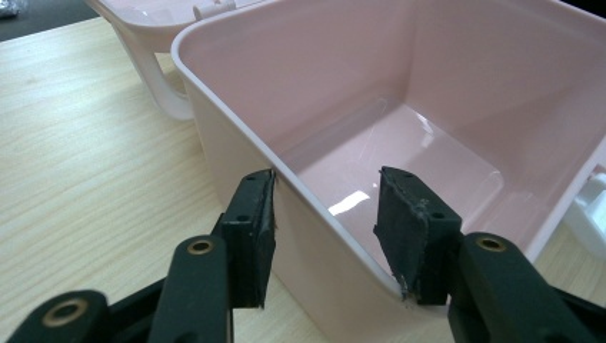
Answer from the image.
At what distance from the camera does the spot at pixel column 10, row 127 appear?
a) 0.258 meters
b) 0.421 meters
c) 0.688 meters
a

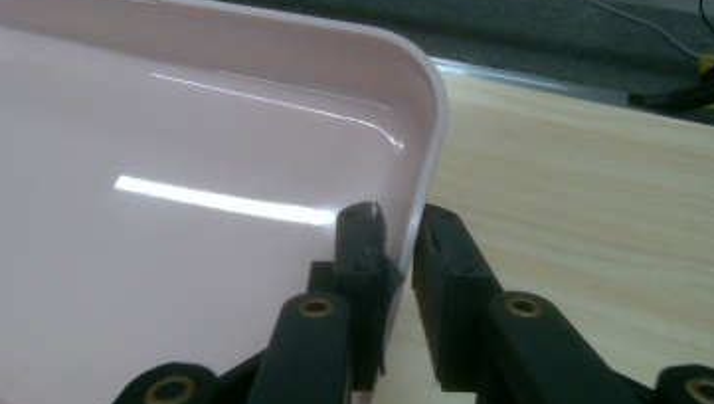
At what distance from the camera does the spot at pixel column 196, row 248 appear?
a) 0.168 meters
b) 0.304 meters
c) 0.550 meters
a

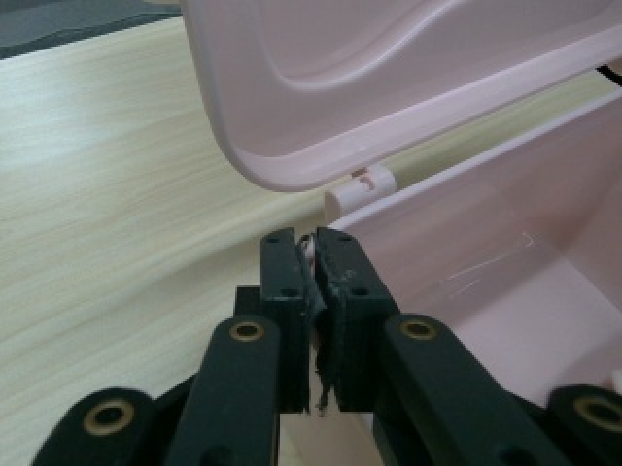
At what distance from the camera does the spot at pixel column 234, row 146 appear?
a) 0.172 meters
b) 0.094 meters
b

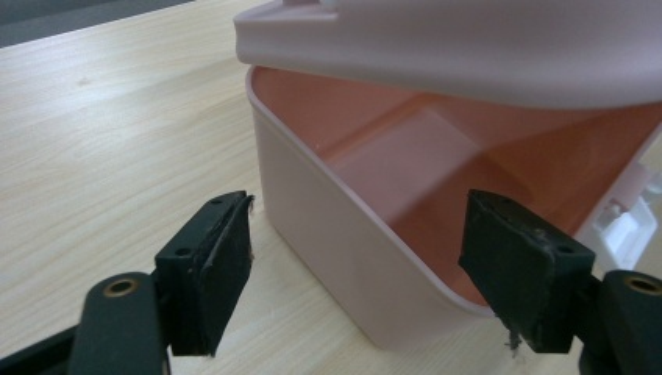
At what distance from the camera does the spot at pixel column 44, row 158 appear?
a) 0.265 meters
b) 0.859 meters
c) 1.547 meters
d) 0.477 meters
a

